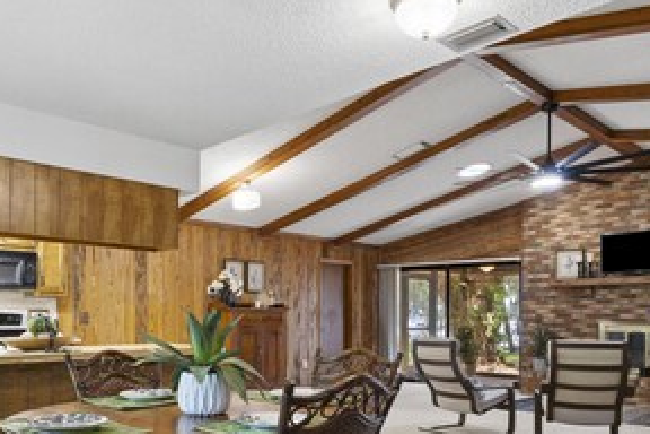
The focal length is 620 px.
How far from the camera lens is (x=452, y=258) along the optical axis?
10.4 m

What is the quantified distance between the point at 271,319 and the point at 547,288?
4.13 metres

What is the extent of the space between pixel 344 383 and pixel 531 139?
258 inches

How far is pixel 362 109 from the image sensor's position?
218 inches

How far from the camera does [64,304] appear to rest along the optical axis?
6270mm

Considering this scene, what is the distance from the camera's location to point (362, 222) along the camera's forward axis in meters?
9.69

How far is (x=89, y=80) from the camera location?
3393 mm

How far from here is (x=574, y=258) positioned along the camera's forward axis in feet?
28.9

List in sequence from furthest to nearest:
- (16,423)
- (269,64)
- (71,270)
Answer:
(71,270)
(269,64)
(16,423)

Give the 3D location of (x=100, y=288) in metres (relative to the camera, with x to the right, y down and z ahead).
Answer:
(-2.50, 0.80, 6.64)

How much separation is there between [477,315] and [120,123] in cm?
759

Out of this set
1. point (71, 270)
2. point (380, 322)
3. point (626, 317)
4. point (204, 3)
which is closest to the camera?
point (204, 3)

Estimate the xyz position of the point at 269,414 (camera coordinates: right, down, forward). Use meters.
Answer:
(-0.22, 0.79, 2.35)

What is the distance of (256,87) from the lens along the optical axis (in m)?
3.54

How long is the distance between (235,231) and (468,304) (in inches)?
166

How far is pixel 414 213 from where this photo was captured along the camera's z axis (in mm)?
9609

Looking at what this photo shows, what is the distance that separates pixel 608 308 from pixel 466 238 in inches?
99.2

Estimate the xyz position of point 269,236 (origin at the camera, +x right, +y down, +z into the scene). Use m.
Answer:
(-0.84, 0.32, 9.09)

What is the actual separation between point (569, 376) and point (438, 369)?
113cm

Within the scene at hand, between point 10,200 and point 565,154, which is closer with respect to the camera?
point 10,200

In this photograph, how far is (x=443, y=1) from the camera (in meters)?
2.57

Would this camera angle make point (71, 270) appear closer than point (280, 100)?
No
